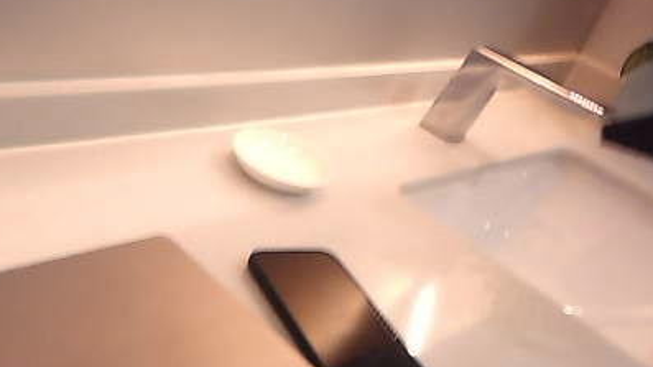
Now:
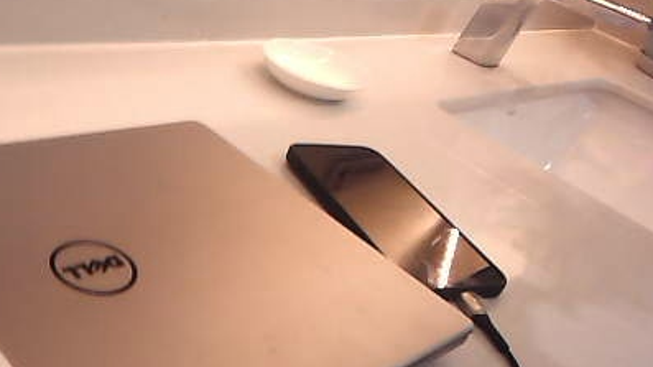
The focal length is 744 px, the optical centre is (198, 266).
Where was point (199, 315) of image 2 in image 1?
out of view
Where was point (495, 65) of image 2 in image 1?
[461, 138]
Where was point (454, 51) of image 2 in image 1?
[422, 125]
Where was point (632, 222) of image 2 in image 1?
[572, 316]
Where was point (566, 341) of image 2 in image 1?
out of view
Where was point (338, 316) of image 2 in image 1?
out of view
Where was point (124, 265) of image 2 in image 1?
out of view
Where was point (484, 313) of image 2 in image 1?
out of view
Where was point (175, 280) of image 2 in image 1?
out of view
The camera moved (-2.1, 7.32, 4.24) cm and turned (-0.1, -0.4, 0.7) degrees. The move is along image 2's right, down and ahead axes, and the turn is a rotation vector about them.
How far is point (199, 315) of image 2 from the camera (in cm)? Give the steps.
In image 1: out of view, so can't triangulate
Estimated depth ≈ 33.0 cm
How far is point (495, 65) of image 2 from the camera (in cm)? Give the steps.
In image 1: (461, 138)
Lens distortion: small
With the camera's turn undone = (461, 138) rotated by (0.1, 0.4, -0.7) degrees = (465, 133)
Shift in y = 133 - 65 = 68 px
Pixels from centre = 133 - 266 = -133 px
Depth = (focal length × move down - pixels from centre × move ahead) / shift = (744 × 7.32 - (-133) × 4.24) / 68 = (5446.08 - (-563.92)) / 68 = 6010 / 68 = 88.4 cm
